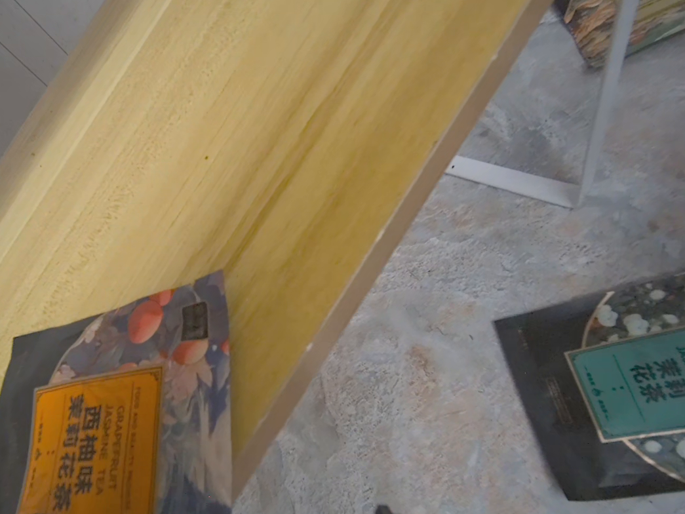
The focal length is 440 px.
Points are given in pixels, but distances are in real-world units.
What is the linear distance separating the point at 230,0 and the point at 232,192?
8.2 centimetres

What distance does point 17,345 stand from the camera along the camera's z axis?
0.126m

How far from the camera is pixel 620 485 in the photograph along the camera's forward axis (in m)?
0.211

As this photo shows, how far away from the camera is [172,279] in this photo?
0.376 ft

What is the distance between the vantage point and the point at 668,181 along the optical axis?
25.8 cm

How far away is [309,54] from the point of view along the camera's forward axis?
0.132 meters

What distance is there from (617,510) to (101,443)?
205 millimetres

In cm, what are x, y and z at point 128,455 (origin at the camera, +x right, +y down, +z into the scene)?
(-5.0, 4.4, 9.3)

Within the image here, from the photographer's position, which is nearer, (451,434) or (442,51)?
(442,51)

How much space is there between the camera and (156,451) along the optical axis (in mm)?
92

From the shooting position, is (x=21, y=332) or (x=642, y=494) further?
(x=642, y=494)

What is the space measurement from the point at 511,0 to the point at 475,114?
26 millimetres

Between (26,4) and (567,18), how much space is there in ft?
1.399

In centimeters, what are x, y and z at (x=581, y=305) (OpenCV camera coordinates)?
(10.4, 2.2, 24.3)

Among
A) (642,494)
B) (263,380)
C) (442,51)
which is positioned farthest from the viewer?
(642,494)

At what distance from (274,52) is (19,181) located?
0.419 feet

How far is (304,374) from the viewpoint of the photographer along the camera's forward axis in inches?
3.82

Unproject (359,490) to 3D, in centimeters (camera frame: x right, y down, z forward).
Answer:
(0.7, 11.3, 23.2)

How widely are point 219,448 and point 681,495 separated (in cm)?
19.6

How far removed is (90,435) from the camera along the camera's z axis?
9.7 cm

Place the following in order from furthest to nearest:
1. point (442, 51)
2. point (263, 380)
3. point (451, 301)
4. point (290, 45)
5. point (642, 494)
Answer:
point (451, 301), point (642, 494), point (290, 45), point (442, 51), point (263, 380)

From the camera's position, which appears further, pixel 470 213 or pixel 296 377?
pixel 470 213

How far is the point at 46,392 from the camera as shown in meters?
0.110
